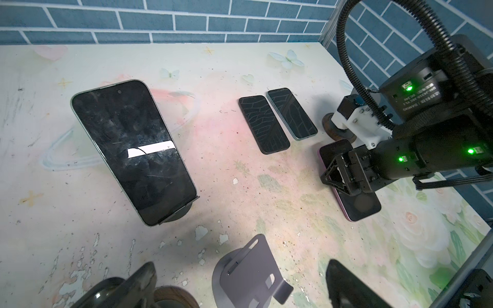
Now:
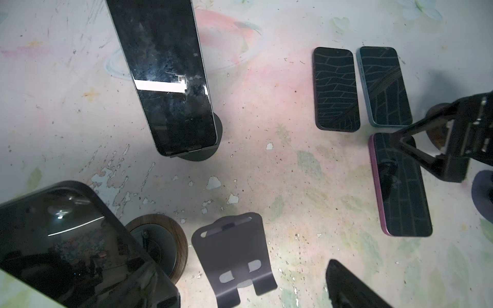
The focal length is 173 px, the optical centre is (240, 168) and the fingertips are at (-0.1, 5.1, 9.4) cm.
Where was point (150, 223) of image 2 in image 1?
[153, 303]
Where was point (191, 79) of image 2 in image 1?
[163, 151]
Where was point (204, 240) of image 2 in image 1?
[228, 278]
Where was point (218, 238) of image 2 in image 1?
[238, 270]
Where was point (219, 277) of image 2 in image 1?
[248, 306]
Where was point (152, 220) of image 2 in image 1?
[154, 298]
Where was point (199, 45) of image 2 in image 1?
[163, 122]
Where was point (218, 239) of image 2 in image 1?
[238, 271]
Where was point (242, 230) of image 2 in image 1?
[254, 253]
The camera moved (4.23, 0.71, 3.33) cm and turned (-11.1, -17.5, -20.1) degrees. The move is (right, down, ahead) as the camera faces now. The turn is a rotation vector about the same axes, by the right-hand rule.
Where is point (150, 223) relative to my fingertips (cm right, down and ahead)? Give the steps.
In image 1: (153, 303)
Lens distortion: small
Without the rotation = (153, 303) rotated by (11.1, 17.5, 20.1) degrees = (190, 224)
Parallax in x = 190 − 150 = 40 px
Pixels from centre = 190 − 240 = -50 px
Depth = (focal length × move right − pixels from centre × move ahead) / parallax = (173 × 4.23 − (-50) × 3.33) / 40 = (731.79 − (-166.5)) / 40 = 898.29 / 40 = 22.5 cm
Right of the camera ≈ -11.7 cm
Down from the camera ≈ 6.6 cm
Offset = (right, down, depth) − fingertips = (-11.7, 6.6, 22.5) − (-0.1, 5.1, 9.4) = (-11.6, 1.5, 13.1) cm
Between the fingers? no
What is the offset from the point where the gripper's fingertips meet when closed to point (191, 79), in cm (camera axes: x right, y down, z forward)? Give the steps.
In image 1: (163, 151)
Lens distortion: small
Without the rotation = (163, 151) rotated by (11.1, 17.5, 20.1) degrees = (233, 103)
Parallax in x = 233 − 191 = 42 px
Pixels from centre = 233 − 240 = -7 px
Depth = (focal length × move right − pixels from centre × move ahead) / parallax = (173 × 4.23 − (-7) × 3.33) / 42 = (731.79 − (-23.31)) / 42 = 755.1 / 42 = 18.0 cm
Right of the camera ≈ -5.1 cm
Down from the camera ≈ -8.6 cm
Offset = (right, down, depth) − fingertips = (-5.1, -8.6, 18.0) − (-0.1, 5.1, 9.4) = (-5.0, -13.7, 8.6) cm
Between the fingers? no
